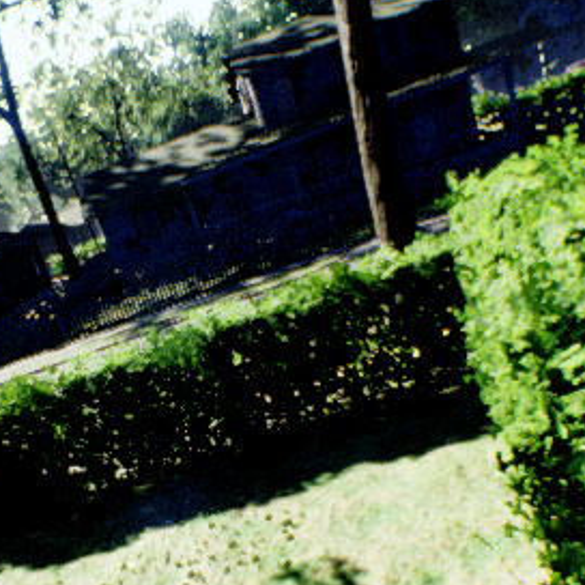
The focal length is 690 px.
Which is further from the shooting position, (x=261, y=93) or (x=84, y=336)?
(x=261, y=93)

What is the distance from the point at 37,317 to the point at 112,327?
3676 millimetres

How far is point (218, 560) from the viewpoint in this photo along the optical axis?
25.6ft

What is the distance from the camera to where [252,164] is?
3848 cm

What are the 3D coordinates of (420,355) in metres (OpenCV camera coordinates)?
(1.84, 1.00, 10.69)

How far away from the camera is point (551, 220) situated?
6136 mm

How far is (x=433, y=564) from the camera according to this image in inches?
265

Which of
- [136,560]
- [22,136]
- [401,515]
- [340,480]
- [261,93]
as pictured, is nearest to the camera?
[401,515]

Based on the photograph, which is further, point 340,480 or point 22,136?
point 22,136

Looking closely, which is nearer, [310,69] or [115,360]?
[115,360]

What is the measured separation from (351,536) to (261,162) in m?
32.4

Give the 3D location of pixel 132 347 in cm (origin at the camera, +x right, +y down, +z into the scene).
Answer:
(-259, 88, 1084)

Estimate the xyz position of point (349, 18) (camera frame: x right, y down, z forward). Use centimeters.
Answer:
(85, -465, 1346)

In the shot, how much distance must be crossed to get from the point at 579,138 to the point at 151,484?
3077 cm

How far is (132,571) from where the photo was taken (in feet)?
26.2

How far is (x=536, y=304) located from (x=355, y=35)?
1035cm

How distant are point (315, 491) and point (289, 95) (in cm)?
3220

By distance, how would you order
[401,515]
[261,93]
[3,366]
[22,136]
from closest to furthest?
[401,515] → [3,366] → [261,93] → [22,136]

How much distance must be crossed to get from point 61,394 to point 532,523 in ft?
25.2

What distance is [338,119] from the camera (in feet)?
110

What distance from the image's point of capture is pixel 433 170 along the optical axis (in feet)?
114

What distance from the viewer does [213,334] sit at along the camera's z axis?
10.0 m

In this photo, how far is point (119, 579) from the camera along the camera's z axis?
25.5 feet
